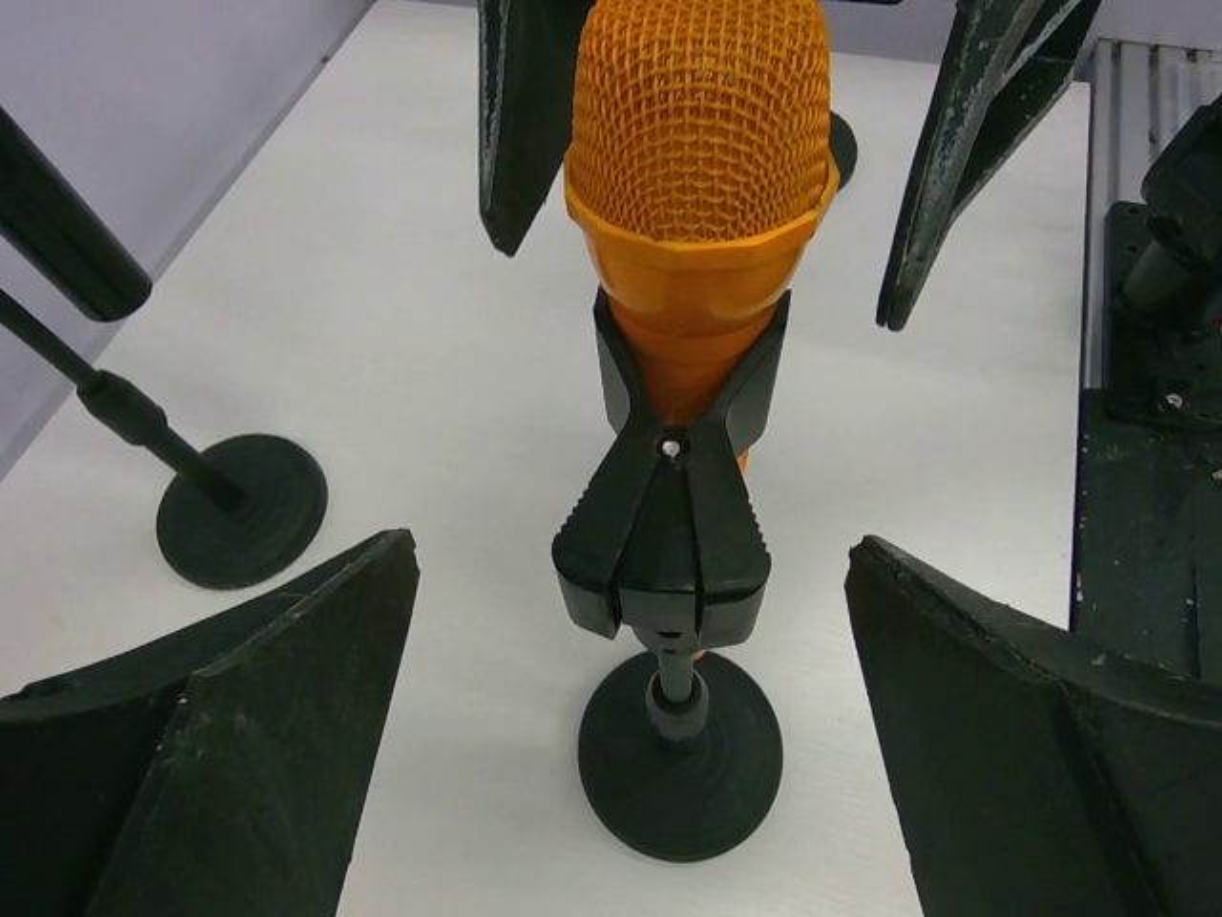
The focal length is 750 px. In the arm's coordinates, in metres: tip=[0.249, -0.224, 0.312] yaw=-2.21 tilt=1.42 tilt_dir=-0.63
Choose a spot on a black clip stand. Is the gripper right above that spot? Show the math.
Black clip stand: pixel (659, 553)
Where the gripper would land: (625, 555)
Error right in the picture ≈ 0.008 m
Error up in the picture ≈ -0.005 m
Picture right, in the arm's axes = (cos(yaw), sin(yaw)) = (cos(-2.21), sin(-2.21)) = (-0.597, -0.803)
Picture up, in the arm's axes = (-sin(yaw), cos(yaw)) = (0.803, -0.597)
Move = error right × picture right + error up × picture up = 0.008 × (-0.597, -0.803) + (-0.005) × (0.803, -0.597) = (-0.009, -0.003) m
Target = tip + move = (0.249, -0.224) + (-0.009, -0.003) = (0.240, -0.227) m
Distance to move = √((-0.009)² + (-0.003)²) = 0.009 m
Lined up (within 0.02 m)? 0.009 < 0.02, so yes
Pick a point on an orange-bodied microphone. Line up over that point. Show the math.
Orange-bodied microphone: pixel (701, 180)
Where the gripper would land: (625, 555)
Error right in the picture ≈ 0.019 m
Error up in the picture ≈ 0.038 m
Picture right, in the arm's axes = (cos(yaw), sin(yaw)) = (cos(-2.21), sin(-2.21)) = (-0.597, -0.803)
Picture up, in the arm's axes = (-sin(yaw), cos(yaw)) = (0.803, -0.597)
Move = error right × picture right + error up × picture up = 0.019 × (-0.597, -0.803) + 0.038 × (0.803, -0.597) = (0.019, -0.038) m
Target = tip + move = (0.249, -0.224) + (0.019, -0.038) = (0.268, -0.262) m
Distance to move = √(0.019² + (-0.038)²) = 0.042 m
Lined up before the move (within 0.02 m)? 0.042 ≥ 0.02, so no
